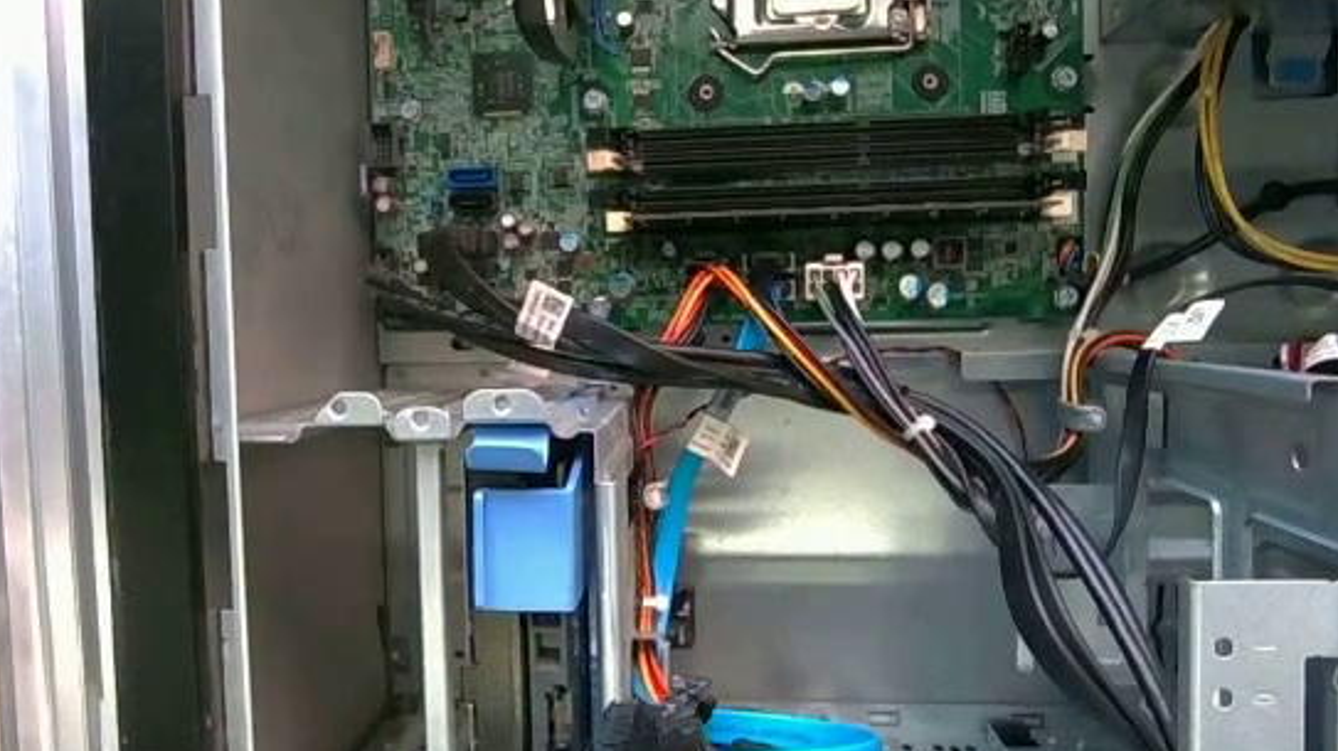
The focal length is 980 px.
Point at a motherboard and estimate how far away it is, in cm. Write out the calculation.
Position in the image: (737, 11)
Edge pixels: (370, 44), (1082, 44)
Size in the image = 1082 − 370 = 712 px
True size ≈ 24.3 cm
Distance from the camera = focal length × true size / size in the image = 980 × 24.3 / 712 = 33.4 cm
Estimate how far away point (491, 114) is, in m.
0.345
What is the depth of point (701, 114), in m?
0.337
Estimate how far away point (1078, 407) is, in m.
0.300
